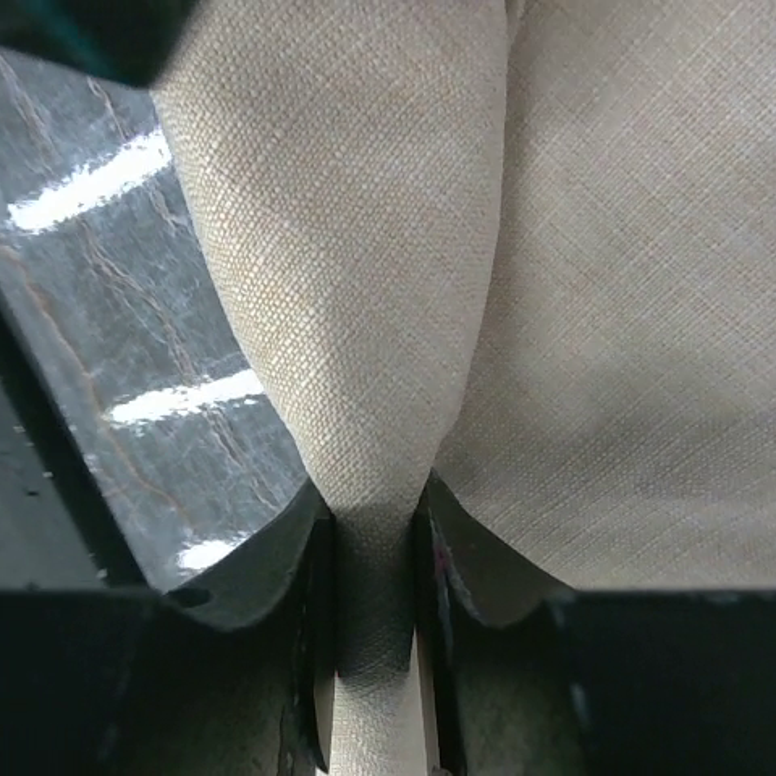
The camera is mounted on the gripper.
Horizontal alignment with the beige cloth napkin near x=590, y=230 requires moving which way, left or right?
That's right.
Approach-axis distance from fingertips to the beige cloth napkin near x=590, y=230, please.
1.6 cm along the approach axis.
